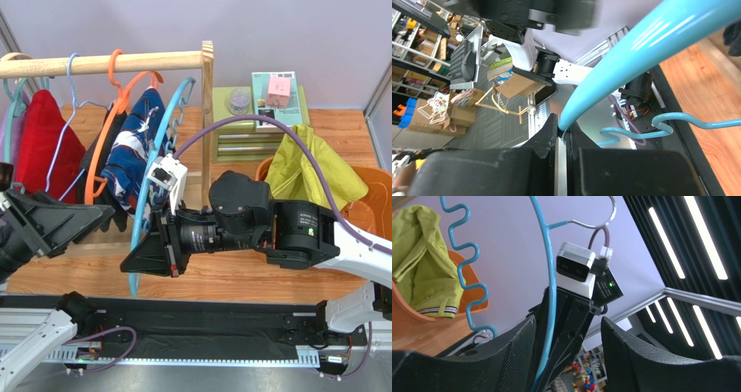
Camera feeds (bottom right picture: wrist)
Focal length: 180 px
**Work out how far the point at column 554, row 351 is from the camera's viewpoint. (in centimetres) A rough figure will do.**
20 cm.

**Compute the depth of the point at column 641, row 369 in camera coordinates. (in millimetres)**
64 mm.

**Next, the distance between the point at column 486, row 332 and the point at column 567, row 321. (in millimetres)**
854 mm.

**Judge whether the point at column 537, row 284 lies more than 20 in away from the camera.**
Yes.

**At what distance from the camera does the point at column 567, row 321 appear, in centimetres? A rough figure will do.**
21 cm.

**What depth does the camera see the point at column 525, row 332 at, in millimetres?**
113 mm.

